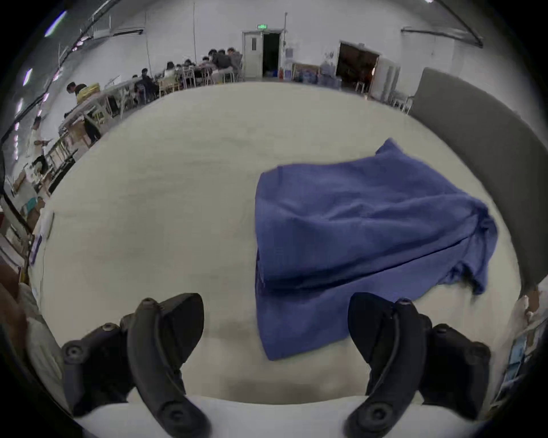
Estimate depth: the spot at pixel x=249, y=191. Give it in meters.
0.187
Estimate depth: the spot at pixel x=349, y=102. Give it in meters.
0.584
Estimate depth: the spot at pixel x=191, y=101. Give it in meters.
0.523
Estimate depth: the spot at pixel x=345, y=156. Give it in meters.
0.249
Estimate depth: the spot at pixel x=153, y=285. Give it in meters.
0.118
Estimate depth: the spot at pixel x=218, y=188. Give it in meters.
0.189
